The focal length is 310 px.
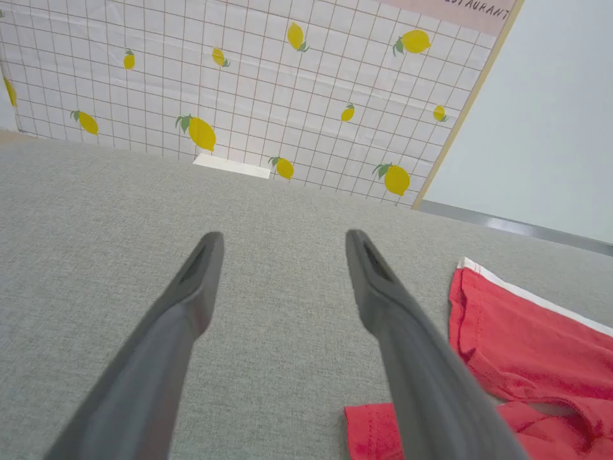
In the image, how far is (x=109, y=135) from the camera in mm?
841

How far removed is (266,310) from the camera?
226mm

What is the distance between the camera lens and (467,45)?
0.746 metres

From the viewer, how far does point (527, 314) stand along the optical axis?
0.960 feet

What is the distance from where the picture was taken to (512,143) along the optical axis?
41.82 inches

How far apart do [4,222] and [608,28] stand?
137.5 centimetres

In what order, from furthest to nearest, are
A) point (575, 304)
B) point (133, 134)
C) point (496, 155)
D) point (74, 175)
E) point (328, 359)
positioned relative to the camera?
point (496, 155)
point (133, 134)
point (575, 304)
point (74, 175)
point (328, 359)

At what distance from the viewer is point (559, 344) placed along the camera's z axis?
0.890ft

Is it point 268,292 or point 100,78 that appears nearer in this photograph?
point 268,292

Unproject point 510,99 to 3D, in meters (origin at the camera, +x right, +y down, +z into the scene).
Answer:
(0.620, -0.400, 0.979)

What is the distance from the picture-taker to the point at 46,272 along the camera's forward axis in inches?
7.90

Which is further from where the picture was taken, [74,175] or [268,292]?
[74,175]

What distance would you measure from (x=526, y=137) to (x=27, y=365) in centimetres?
130.1

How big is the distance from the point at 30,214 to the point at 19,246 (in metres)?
0.044

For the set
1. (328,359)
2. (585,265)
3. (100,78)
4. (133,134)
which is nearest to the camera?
(328,359)

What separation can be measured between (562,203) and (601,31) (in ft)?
1.877

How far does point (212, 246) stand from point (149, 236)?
0.622 ft

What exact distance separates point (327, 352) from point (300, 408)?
4.2 cm

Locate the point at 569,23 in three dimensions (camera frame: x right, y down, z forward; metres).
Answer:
(0.721, -0.565, 0.859)

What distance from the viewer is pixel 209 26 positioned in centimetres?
69.3

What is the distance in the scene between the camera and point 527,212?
122.5 centimetres

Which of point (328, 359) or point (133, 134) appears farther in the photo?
point (133, 134)

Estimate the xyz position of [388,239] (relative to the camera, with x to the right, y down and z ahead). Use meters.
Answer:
(0.089, 0.010, 0.352)
